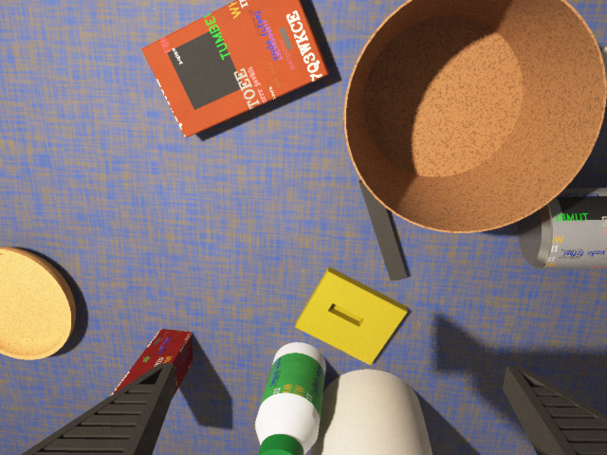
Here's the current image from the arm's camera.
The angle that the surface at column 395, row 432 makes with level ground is 89°.
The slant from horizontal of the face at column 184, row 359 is 90°.
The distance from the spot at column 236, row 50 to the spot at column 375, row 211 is 0.15 m.
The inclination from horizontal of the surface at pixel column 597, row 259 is 28°.
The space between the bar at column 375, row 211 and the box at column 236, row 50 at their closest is 0.08 m.
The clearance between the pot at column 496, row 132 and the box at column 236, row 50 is 0.02 m.
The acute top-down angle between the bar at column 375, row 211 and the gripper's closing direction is 70°.
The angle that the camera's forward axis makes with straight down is 21°.
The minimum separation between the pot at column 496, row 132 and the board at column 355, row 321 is 0.09 m.
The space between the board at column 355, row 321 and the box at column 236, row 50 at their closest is 0.13 m.
